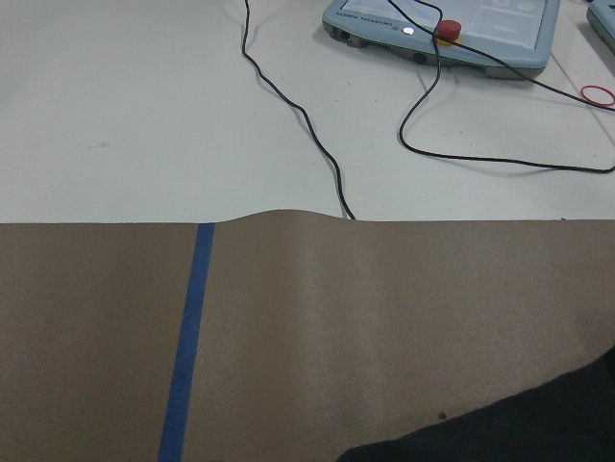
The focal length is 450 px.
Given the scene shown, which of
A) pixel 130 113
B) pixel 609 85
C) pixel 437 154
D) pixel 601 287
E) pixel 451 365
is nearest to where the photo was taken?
pixel 451 365

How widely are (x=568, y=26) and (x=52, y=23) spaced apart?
75.7 centimetres

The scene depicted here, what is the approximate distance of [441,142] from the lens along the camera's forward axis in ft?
1.609

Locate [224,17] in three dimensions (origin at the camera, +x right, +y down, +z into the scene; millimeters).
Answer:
(-124, -319, 661)

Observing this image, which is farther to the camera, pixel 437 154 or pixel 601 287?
pixel 437 154

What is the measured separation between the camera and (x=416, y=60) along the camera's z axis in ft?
1.918

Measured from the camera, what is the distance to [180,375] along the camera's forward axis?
21.4 cm

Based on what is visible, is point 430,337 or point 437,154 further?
point 437,154

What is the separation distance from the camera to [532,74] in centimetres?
55.5

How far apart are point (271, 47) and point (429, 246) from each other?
0.450 m

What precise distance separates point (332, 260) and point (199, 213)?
0.200 meters

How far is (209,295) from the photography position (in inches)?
9.53

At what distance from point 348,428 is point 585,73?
59.3 centimetres

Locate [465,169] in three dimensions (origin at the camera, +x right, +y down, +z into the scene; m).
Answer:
(0.163, -0.066, 0.464)

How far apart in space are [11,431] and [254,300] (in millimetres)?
123

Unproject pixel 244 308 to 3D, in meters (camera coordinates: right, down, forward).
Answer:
(-0.034, 0.040, 0.237)

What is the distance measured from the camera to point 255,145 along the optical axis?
0.481m

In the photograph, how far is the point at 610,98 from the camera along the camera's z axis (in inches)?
21.58

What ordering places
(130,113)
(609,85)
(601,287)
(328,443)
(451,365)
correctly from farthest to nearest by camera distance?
1. (609,85)
2. (130,113)
3. (601,287)
4. (451,365)
5. (328,443)

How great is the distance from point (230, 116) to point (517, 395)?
412 mm

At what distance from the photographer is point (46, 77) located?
0.555 m

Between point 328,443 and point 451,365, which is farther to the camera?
point 451,365

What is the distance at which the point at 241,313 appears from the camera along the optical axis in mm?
235
